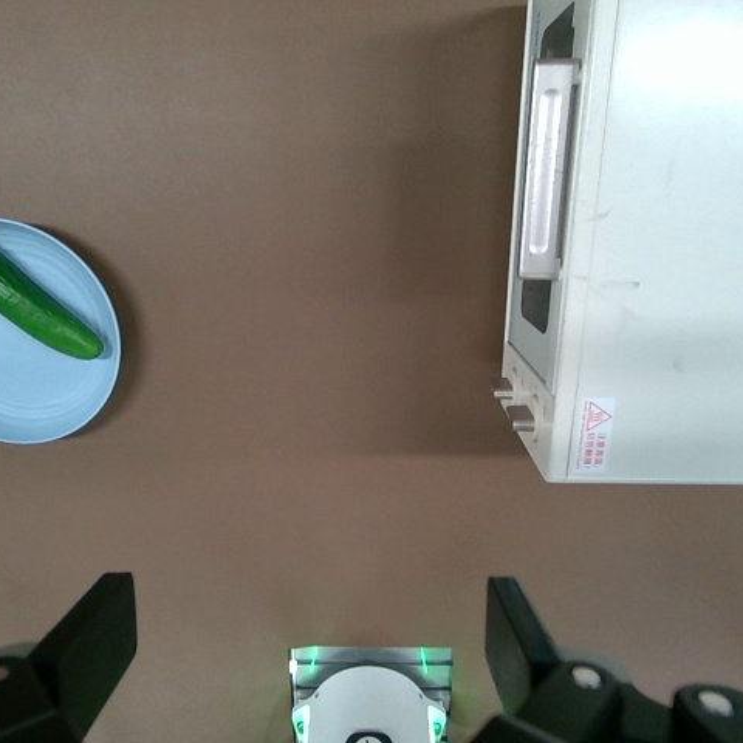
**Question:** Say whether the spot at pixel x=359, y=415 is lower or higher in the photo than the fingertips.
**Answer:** Higher.

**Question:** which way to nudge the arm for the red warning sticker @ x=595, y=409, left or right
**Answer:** Right.

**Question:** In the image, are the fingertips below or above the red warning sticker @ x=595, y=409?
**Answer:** Below.

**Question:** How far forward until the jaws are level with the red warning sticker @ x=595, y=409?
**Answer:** Roughly 25.0cm.

